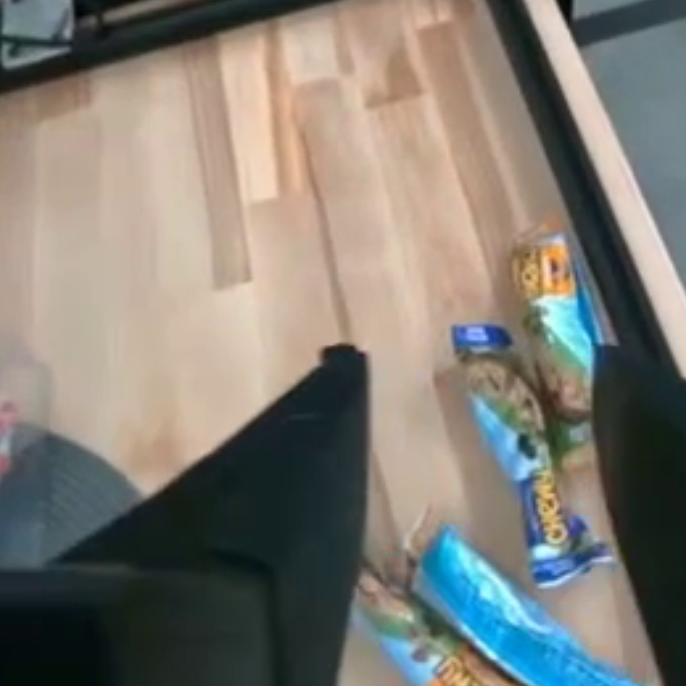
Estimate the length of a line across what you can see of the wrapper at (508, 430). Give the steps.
Physical span ≈ 12.9 cm
Edges: (459, 326), (577, 576)
Span in pixels = √((577 - 459)² + (576 - 326)²) = 276 px
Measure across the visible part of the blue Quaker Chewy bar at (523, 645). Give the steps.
Physical span ≈ 2.9 cm
Edges: (505, 668), (547, 617)
Span in pixels = √((547 - 505)² + (668 - 617)²) = 66 px
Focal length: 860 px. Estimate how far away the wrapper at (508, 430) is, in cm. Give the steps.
Depth = focal length · physical span / span in pixels = 860 · 12.9 / 276 = 40.2 cm
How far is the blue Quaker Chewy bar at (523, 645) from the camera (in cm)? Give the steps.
Depth = focal length · physical span / span in pixels = 860 · 2.9 / 66 = 37.8 cm
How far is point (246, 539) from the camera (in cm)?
6.1
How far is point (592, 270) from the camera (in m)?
0.459
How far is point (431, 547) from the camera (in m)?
0.390
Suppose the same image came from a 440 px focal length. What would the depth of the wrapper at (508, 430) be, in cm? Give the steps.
Depth = focal length · physical span / span in pixels = 440 · 12.9 / 276 = 20.6 cm
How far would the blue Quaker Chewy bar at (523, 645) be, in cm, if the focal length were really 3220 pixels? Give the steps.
Depth = focal length · physical span / span in pixels = 3220 · 2.9 / 66 = 141.5 cm
